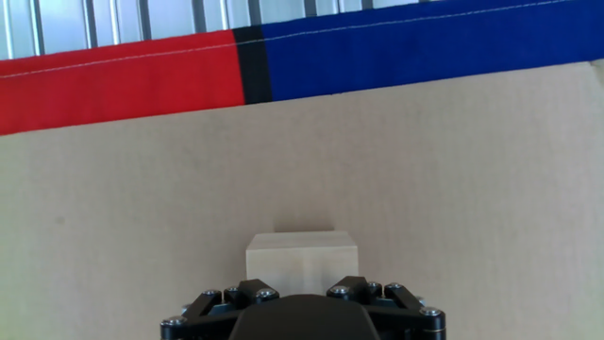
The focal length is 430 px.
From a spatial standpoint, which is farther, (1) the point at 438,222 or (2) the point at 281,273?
(1) the point at 438,222

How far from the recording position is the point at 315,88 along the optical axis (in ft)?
0.982

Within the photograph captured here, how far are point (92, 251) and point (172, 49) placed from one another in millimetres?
154

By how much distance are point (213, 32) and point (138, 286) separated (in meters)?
0.187

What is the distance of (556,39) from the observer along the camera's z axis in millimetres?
293

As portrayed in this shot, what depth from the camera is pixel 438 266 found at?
294mm

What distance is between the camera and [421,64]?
29.7 centimetres

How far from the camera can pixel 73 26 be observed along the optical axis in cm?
30.6

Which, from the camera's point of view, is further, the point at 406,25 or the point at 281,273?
the point at 406,25

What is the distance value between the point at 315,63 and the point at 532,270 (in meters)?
0.206

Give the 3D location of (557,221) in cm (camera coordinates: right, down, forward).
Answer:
(17.1, 3.1, 29.1)

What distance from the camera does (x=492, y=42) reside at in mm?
295

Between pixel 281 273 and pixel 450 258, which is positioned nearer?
pixel 281 273

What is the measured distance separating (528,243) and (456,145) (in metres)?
0.082

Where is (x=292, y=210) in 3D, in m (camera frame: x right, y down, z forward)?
(-0.010, 0.024, 0.298)

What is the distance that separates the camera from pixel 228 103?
0.989ft

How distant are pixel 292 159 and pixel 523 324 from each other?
19.5cm

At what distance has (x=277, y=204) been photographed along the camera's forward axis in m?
0.298

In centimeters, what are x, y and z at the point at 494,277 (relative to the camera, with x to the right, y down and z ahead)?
(12.9, 6.9, 29.3)

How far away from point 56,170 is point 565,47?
366mm

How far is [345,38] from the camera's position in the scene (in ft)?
0.979
